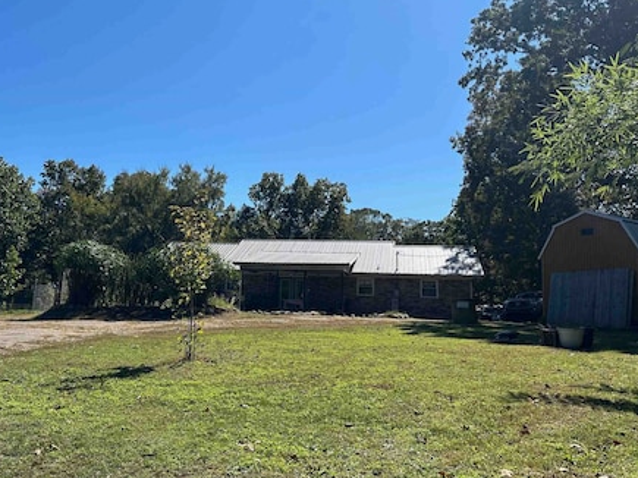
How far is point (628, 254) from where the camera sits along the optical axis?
21.4 m

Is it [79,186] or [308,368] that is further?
[79,186]

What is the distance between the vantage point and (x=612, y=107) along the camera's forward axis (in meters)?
5.59

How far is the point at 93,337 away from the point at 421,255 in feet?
67.5

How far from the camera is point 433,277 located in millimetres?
29276

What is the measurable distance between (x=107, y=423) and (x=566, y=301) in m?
21.0

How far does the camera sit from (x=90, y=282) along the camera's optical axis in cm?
2400

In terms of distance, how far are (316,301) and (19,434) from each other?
24494mm

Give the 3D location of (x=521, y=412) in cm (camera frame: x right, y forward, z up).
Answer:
(217, 665, -187)

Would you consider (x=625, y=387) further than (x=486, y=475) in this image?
Yes

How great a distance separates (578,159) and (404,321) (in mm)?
18131

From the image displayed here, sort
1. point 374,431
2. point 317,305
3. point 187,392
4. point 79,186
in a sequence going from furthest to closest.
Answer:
point 79,186
point 317,305
point 187,392
point 374,431

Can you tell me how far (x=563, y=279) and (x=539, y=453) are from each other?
65.2 ft

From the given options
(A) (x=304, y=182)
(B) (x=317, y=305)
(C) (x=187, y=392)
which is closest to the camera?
(C) (x=187, y=392)

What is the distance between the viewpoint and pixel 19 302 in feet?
125

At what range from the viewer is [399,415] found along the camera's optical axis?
20.4 feet

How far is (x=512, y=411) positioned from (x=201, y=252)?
6160 mm

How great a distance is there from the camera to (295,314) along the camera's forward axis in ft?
84.7

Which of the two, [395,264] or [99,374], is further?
[395,264]

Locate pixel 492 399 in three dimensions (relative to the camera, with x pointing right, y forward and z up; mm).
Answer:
(2025, 7235, -1895)

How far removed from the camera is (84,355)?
34.6ft

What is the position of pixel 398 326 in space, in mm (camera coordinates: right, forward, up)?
(2654, 20450, -2967)

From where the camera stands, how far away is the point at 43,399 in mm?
6667
